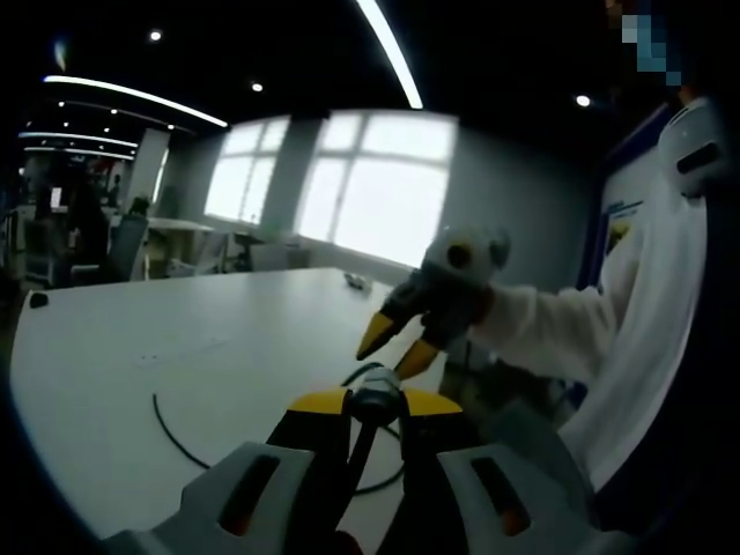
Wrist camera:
> What's the spatial distance between the spot at (500, 221) and the spot at (530, 259)? Give it in feet.
1.6 feet.
> Compute the depth of the spot at (512, 244) in camera coordinates. Give it in feet.
6.7 feet.
> What distance separates the spot at (512, 244) from the spot at (489, 387)? Give it in feet.
4.7 feet.
> The spot at (423, 230) farther than the spot at (489, 387) by? Give it in feet.
3.8 feet.
> How far into the scene is the spot at (500, 221), counting from the camera? Give it in feet.
6.8 feet.
> Could you estimate how far the spot at (530, 259) is from the camera? Give it in feet.
6.6 feet.
